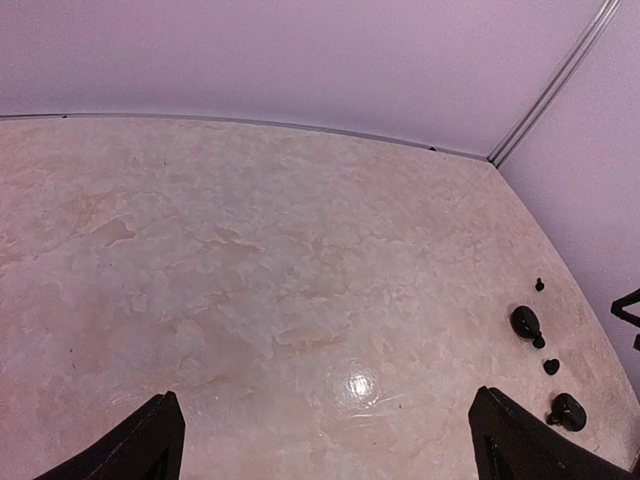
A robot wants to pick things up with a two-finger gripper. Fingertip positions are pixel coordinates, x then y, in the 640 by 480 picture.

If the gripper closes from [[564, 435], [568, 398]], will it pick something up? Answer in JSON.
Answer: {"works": true}

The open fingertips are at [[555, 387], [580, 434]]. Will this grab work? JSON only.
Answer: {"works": true}

